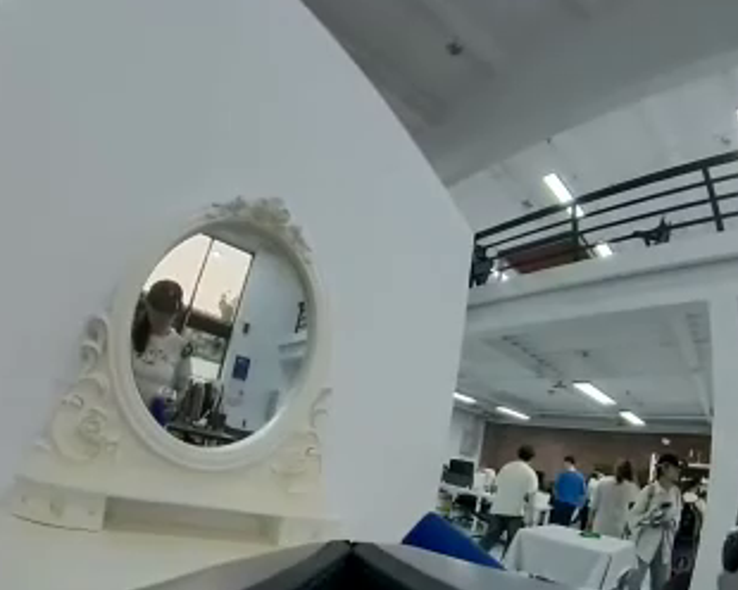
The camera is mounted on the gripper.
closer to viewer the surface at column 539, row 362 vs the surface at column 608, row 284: The surface at column 608, row 284
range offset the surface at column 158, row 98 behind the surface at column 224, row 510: 0.8 ft
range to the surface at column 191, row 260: 2.8 ft
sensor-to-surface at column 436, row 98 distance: 14.3 ft
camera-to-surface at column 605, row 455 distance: 17.6 ft
